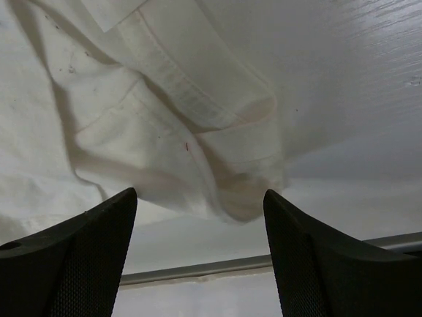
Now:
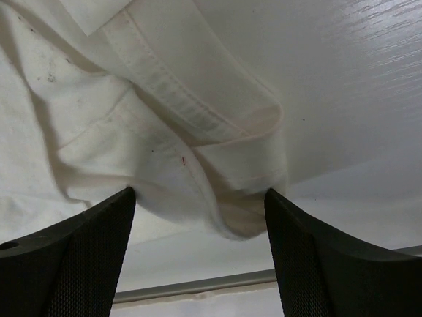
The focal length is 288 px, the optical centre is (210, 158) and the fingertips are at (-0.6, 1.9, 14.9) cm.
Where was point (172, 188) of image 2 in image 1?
[176, 173]
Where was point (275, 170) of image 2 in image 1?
[271, 156]
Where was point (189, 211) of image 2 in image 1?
[191, 196]
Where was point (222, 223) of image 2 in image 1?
[222, 208]
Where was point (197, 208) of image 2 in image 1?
[199, 193]
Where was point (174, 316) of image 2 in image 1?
[177, 299]
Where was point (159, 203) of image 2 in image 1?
[163, 189]
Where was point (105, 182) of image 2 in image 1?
[116, 166]
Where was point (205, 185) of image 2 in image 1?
[206, 171]
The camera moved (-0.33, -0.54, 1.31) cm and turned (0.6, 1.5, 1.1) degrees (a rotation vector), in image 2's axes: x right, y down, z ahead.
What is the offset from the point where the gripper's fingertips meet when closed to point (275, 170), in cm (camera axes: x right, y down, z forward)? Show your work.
Same point in image 1: (271, 156)
Lens distortion: small
Corrected for the turn = (271, 156) rotated by (-0.6, -1.5, -1.1) degrees = (263, 158)
Shift in x = 263 - 275 = -12 px
Pixels from centre = 263 - 210 = 53 px
Depth = (focal length * move right - pixels from centre * move ahead) / shift = (288 * (-0.33) - 53 * 1.31) / (-12) = (-95.04 - 69.43) / (-12) = -164.47 / (-12) = 13.7 cm
Right of the camera = (x - centre x) * depth / focal length = (275 - 210) * 13.7 / 288 = 3.1 cm
Down from the camera = (y - centre y) * depth / focal length = (170 - 158) * 13.7 / 288 = 0.6 cm
From the fingertips = (right, down, depth) - fingertips = (3.1, 0.6, 13.7) - (-0.6, 1.9, 14.9) = (3.7, -1.3, -1.2) cm
If I closed now, would that point be between the fingertips? maybe
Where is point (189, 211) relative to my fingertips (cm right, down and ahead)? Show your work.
Same point in image 1: (191, 196)
Lens distortion: small, but the parallax is too slight for a reliable depth
Depth ≈ 14.8 cm
Right of the camera = (x - centre x) * depth / focal length = (189 - 210) * 14.8 / 288 = -1.1 cm
Down from the camera = (y - centre y) * depth / focal length = (211 - 158) * 14.8 / 288 = 2.7 cm
From the fingertips = (right, down, depth) - fingertips = (-1.1, 2.7, 14.8) - (-0.6, 1.9, 14.9) = (-0.5, 0.8, -0.1) cm
If I closed now, would that point be between the fingertips? yes
